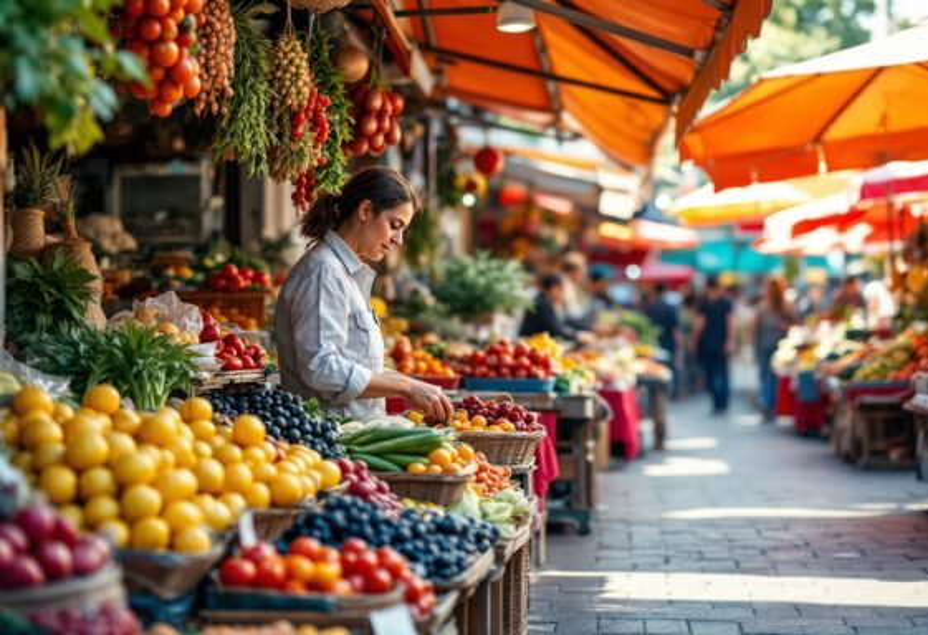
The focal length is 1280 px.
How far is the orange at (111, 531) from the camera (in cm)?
328.5
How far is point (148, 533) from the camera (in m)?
3.318
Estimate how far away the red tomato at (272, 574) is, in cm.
338.1
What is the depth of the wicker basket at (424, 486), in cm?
468.4
